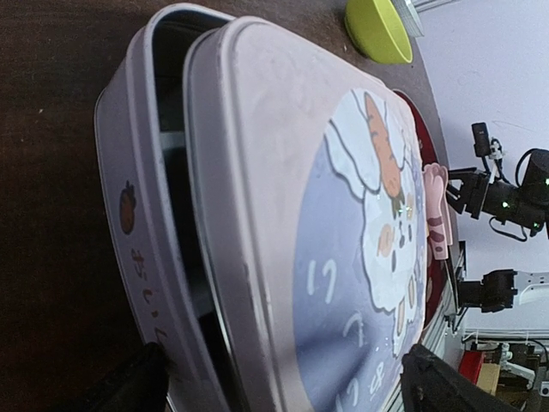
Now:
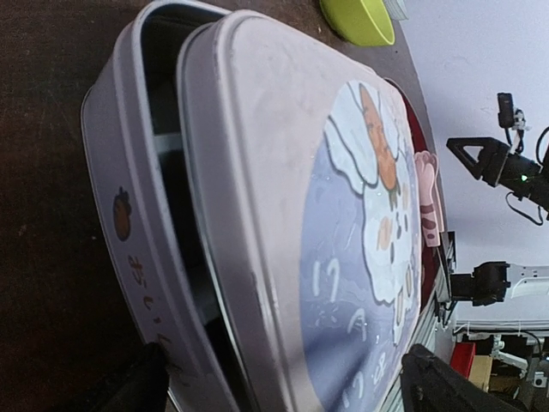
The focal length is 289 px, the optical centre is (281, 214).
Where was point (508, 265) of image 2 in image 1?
[515, 273]
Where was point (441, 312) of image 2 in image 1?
[451, 318]
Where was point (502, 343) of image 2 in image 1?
[510, 354]
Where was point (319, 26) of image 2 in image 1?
[345, 44]
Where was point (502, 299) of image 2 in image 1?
[510, 306]
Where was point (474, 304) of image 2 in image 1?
[483, 310]
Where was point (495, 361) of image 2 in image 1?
[503, 371]
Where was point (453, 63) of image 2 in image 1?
[466, 77]
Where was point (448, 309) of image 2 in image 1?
[458, 314]
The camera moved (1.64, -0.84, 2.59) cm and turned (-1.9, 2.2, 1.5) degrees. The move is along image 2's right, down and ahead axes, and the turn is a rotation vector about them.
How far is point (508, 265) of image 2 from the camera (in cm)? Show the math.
Match in image 1: (515, 273)
Lens distortion: too large to triangulate
Estimated depth ≈ 47.9 cm
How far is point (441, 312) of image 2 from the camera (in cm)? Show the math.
Match in image 1: (451, 318)
Lens distortion: too large to triangulate
Estimated depth ≈ 52.0 cm
